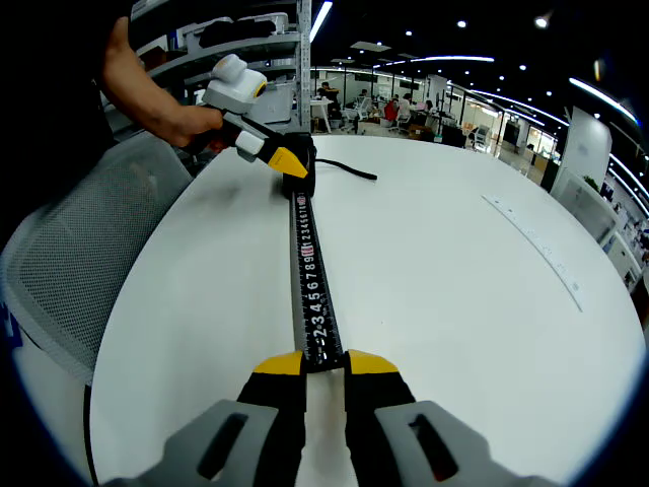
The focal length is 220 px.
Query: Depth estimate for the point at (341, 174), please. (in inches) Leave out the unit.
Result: 14.3
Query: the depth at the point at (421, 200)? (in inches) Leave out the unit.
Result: 11.8
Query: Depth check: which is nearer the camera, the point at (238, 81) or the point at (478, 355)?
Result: point at (478, 355)
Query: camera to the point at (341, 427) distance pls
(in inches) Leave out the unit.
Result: 3.7
